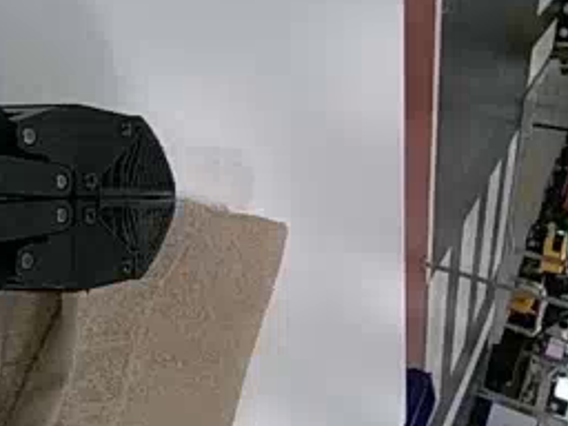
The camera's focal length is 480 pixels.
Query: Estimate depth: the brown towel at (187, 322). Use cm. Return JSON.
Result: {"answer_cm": 27.7}
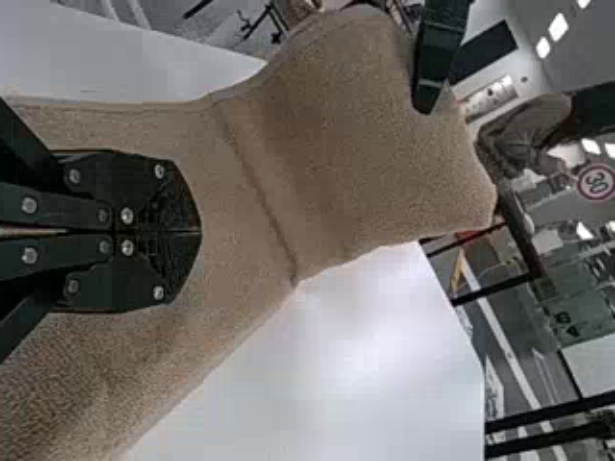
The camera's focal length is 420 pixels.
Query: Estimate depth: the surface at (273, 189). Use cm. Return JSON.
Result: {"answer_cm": 30.9}
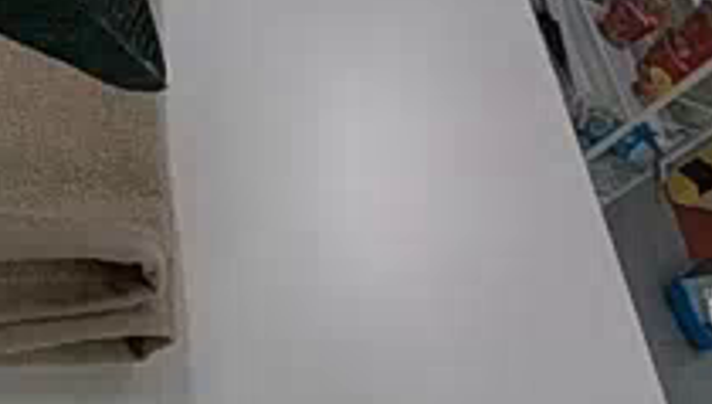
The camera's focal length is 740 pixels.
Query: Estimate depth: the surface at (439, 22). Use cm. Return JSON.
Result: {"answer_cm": 56.6}
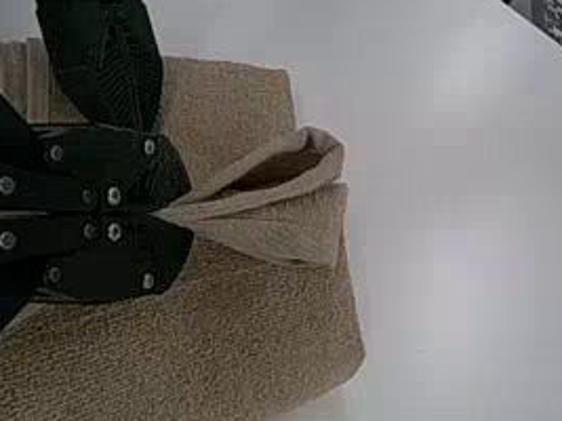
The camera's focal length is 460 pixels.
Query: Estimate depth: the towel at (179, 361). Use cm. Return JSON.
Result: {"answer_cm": 24.1}
